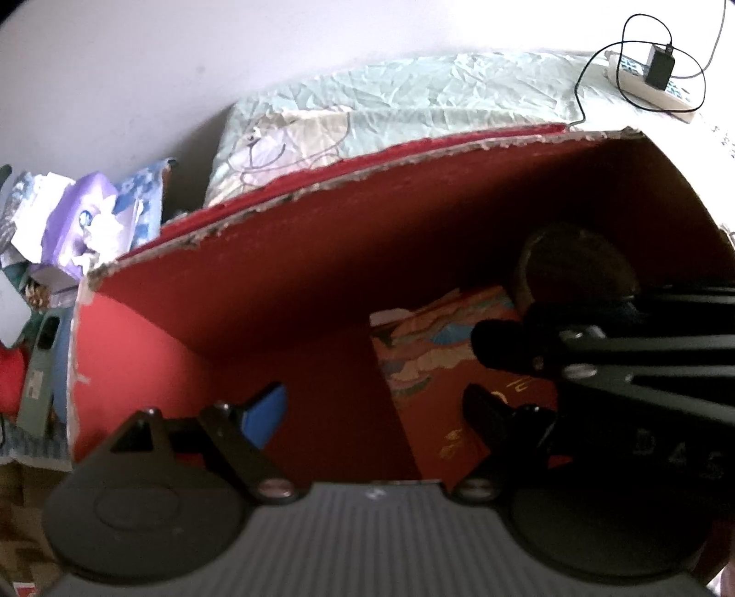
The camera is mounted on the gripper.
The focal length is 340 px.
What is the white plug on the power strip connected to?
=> The plug on the power strip is black, not white, and it has a thin black cable coming from it.
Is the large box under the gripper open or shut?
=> It is open at the top, so its inside can be seen.
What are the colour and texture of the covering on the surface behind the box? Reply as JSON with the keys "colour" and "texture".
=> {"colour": "pale green", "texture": "crinkled"}
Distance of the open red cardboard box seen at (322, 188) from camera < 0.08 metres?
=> nope
